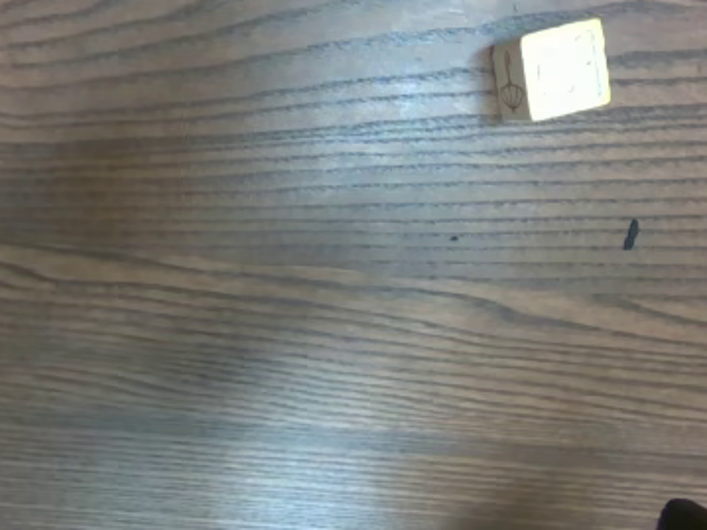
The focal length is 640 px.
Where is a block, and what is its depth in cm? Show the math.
Position in the image: (550, 66)
Edge pixels: (497, 83), (605, 62)
Apparent size = √((605 - 497)² + (83 - 62)²) = 110 px
Physical size ≈ 3.8 cm
Distance from the camera = focal length · physical size / apparent size = 640 · 3.8 / 110 = 22.1 cm
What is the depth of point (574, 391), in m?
0.293
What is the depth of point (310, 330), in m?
0.277
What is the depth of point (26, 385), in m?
0.276
